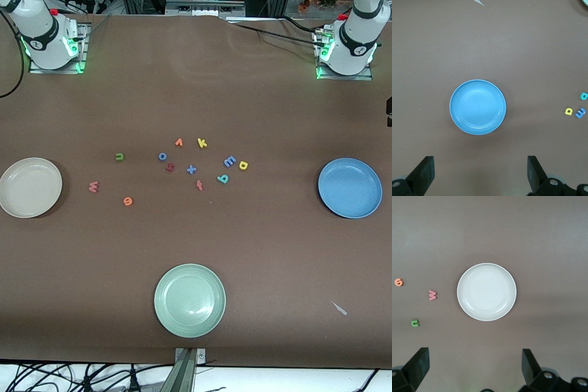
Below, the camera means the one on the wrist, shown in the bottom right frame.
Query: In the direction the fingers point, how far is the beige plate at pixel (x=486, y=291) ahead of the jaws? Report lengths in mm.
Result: 392
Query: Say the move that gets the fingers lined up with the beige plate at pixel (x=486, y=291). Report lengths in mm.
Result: right by 13, up by 25
